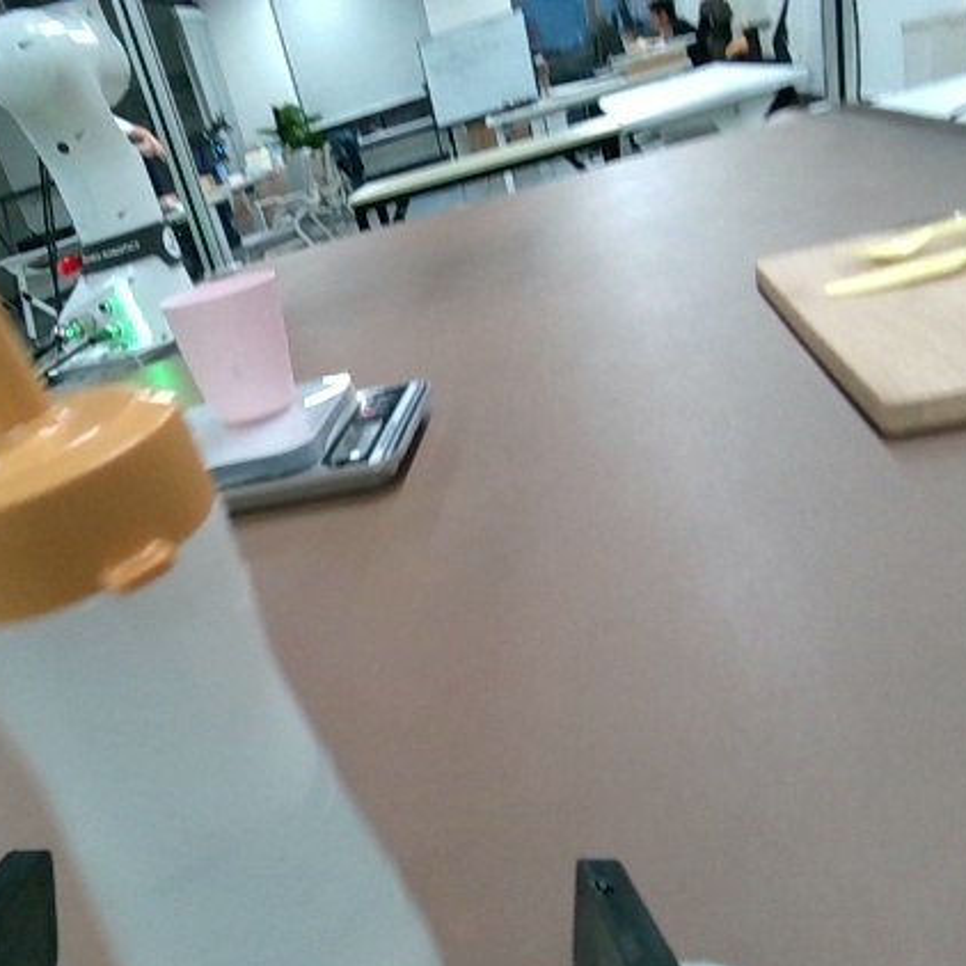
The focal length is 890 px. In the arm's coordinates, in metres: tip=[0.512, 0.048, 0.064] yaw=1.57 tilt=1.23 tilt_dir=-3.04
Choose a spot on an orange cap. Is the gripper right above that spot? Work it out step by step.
Orange cap: pixel (62, 502)
Going straight down, the gripper lands at: (322, 875)
Error right in the picture: about -0.010 m
Error up in the picture: about -0.005 m (measured parallel to the ground, though from here the point appears above the landing spot)
Picture right, in the arm's axes = (cos(yaw), sin(yaw)) = (cos(1.57), sin(1.57)) = (0.001, 1.000)
Picture up, in the arm's axes = (-sin(yaw), cos(yaw)) = (-1.000, 0.001)
Move = error right * picture right + error up * picture up = -0.010 * (0.001, 1.000) + (-0.005) * (-1.000, 0.001) = (0.005, -0.010) m
Target = tip + move = (0.512, 0.048) + (0.005, -0.010) = (0.517, 0.038) m
Distance to move = sqrt(0.005^2 + (-0.010)^2) = 0.011 m
Lined up (within 0.02 m)? 0.011 < 0.02, so yes
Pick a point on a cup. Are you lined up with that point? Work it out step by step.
Cup: pixel (225, 321)
Going straight down, the gripper lands at: (322, 875)
Error right in the picture: about -0.073 m
Error up in the picture: about 0.426 m
Picture right, in the arm's axes = (cos(yaw), sin(yaw)) = (cos(1.57), sin(1.57)) = (0.001, 1.000)
Picture up, in the arm's axes = (-sin(yaw), cos(yaw)) = (-1.000, 0.001)
Move = error right * picture right + error up * picture up = -0.073 * (0.001, 1.000) + 0.426 * (-1.000, 0.001) = (-0.426, -0.073) m
Target = tip + move = (0.512, 0.048) + (-0.426, -0.073) = (0.086, -0.025) m
Distance to move = sqrt((-0.426)^2 + (-0.073)^2) = 0.432 m
Lined up (within 0.02 m)? 0.432 >= 0.02, so no
